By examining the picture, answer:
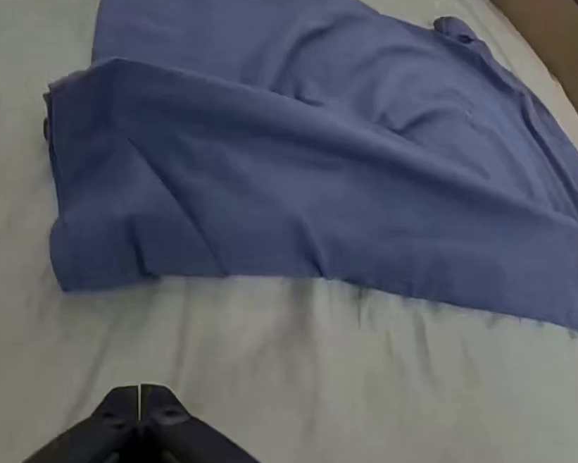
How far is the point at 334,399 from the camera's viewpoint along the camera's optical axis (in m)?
0.18

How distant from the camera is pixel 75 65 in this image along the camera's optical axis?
21.0 centimetres

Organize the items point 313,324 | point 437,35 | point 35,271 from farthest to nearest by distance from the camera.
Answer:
point 437,35 > point 313,324 > point 35,271

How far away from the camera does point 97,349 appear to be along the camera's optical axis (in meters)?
0.14

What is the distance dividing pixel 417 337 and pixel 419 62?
32.1 centimetres

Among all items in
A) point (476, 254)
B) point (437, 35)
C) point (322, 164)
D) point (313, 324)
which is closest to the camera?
point (313, 324)

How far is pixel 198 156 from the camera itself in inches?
7.73

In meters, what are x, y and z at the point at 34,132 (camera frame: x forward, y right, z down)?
(0.174, -0.129, -0.054)

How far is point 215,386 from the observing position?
0.16 m

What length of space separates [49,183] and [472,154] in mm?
348

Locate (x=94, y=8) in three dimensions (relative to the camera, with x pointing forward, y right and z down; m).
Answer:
(0.248, -0.134, -0.173)

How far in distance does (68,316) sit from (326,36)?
328mm

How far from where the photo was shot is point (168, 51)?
25.0 cm

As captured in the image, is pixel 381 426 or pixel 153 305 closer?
pixel 153 305

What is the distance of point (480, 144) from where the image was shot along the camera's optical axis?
37.8cm

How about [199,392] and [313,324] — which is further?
[313,324]

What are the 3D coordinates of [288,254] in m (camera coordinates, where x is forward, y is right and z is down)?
(0.201, 0.000, 0.011)

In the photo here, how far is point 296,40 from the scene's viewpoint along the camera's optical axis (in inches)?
12.74

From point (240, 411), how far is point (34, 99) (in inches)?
7.72

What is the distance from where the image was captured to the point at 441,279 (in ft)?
0.80

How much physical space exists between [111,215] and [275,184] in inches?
3.43

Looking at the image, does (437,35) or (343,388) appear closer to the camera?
(343,388)

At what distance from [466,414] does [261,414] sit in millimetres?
132
